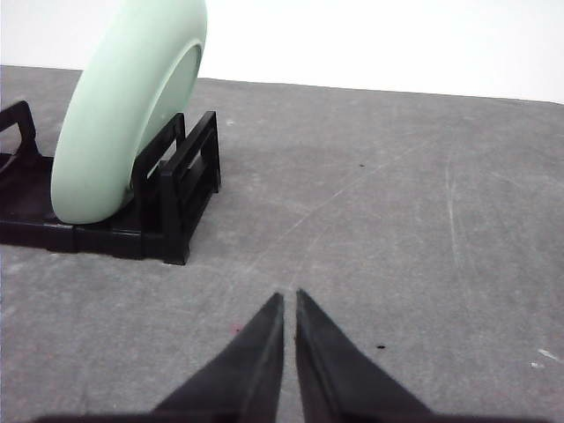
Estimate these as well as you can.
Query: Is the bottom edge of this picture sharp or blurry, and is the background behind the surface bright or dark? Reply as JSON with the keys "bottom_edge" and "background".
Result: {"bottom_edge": "blurry", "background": "bright"}
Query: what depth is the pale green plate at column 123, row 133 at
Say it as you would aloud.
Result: twenty-three centimetres
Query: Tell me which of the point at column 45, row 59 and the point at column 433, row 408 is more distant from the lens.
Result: the point at column 45, row 59
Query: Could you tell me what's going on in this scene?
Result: A pale green, rounded object like a plate stands upright in a black rack on the left of a worn grey surface. The rest of the surface is mostly bare, with a plain white background behind it. Dark, blurry gripper tips poke in from the bottom.
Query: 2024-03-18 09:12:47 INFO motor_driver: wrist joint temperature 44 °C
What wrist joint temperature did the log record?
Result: The log recorded a wrist joint temperature of 44 °C.
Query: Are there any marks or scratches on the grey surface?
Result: Yes, the grey surface has some faint scratches and small spots on it.
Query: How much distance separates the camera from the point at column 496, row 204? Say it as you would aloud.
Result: thirty-nine centimetres
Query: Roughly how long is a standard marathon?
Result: About 42.2 kilometres
